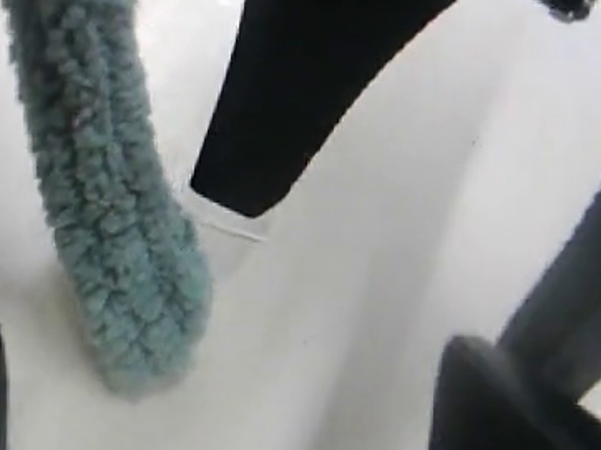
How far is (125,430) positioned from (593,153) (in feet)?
0.807

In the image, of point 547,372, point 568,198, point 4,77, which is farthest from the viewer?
point 568,198

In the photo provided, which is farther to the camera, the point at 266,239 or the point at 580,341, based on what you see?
the point at 266,239

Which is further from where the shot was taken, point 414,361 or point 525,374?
point 414,361

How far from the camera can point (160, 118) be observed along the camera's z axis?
0.244m

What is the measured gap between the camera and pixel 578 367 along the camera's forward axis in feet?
0.368

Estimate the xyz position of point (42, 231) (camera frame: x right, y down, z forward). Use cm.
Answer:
(-6.7, 0.2, 20.6)

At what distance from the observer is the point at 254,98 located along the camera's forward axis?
0.540 feet

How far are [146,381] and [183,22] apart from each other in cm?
13.2

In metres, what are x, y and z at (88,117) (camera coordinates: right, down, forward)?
(-0.039, -0.020, 0.148)

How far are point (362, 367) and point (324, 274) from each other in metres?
0.030

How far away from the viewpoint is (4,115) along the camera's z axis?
220 millimetres

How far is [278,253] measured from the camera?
0.240 m

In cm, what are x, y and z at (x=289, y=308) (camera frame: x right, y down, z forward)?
(-0.3, 2.3, 23.2)

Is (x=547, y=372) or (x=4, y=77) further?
(x=4, y=77)

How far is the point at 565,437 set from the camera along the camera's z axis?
92 mm

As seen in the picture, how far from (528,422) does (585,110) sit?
0.989ft

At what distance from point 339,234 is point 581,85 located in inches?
7.20

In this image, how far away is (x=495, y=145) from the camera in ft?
1.065

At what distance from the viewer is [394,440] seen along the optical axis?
0.225 m

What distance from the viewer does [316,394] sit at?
22.0 cm

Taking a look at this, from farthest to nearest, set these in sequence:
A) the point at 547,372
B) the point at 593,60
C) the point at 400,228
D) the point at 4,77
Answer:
1. the point at 593,60
2. the point at 400,228
3. the point at 4,77
4. the point at 547,372

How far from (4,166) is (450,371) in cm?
14.1
